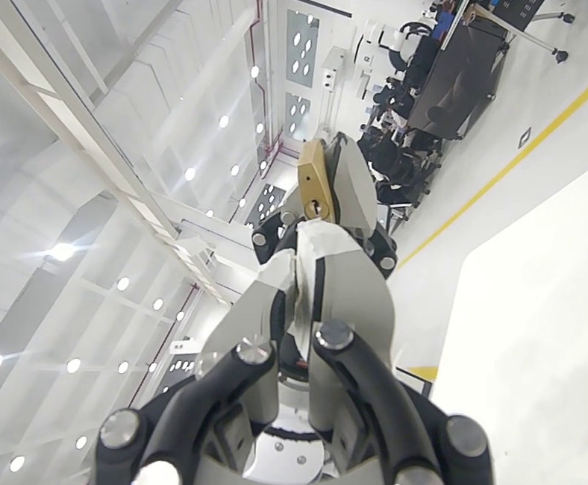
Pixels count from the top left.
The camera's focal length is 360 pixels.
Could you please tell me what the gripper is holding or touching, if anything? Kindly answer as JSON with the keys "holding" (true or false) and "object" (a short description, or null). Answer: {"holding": true, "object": "a gold-coloured object that looks like a brass padlock"}
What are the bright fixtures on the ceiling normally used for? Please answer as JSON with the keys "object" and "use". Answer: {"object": "ceiling lights", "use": "lighting up the room"}
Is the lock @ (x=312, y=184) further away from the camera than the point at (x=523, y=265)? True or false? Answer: false
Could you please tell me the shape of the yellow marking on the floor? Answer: A long, straight stripe
